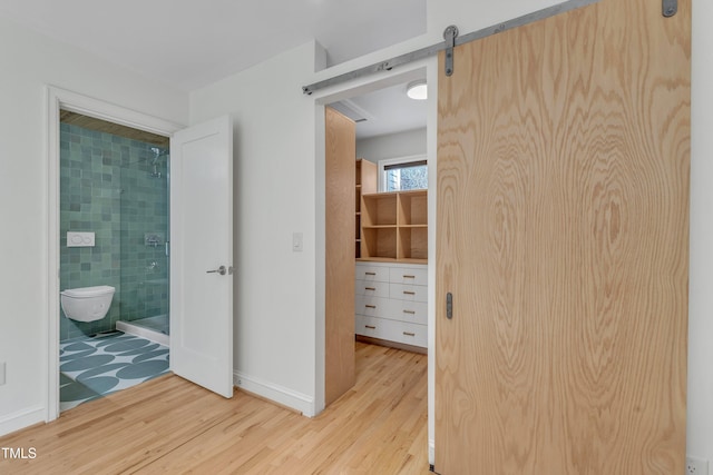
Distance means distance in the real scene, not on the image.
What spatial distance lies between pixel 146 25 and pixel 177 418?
2.43 m

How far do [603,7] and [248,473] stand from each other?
2.49 metres

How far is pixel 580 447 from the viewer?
4.02ft

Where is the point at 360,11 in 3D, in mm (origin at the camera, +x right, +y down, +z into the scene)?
(22, -1270, 1797)

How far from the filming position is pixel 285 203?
2.20 metres

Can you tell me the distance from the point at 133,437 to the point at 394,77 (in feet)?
8.23

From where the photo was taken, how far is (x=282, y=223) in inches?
87.1

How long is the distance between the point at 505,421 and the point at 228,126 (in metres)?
2.38

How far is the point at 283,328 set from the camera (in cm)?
222

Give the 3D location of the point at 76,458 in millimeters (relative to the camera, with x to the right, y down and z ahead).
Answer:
(-1432, 1133, 1635)

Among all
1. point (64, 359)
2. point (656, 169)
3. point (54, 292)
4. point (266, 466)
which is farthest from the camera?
point (64, 359)

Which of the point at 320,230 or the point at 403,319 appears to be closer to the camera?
the point at 320,230

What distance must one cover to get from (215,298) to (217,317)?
5.4 inches

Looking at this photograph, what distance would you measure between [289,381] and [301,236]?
39.2 inches

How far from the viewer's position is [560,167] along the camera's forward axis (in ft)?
4.14

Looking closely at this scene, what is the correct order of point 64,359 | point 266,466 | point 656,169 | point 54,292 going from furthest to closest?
point 64,359, point 54,292, point 266,466, point 656,169

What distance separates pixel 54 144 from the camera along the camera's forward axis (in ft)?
6.56

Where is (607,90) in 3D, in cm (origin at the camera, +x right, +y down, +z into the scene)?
(93, -55, 119)

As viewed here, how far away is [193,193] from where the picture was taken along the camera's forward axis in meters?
2.51

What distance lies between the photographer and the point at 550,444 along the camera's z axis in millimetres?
1275

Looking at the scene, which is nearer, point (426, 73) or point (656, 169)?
point (656, 169)

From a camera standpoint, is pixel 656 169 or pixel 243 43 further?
pixel 243 43

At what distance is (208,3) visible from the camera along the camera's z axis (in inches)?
68.5
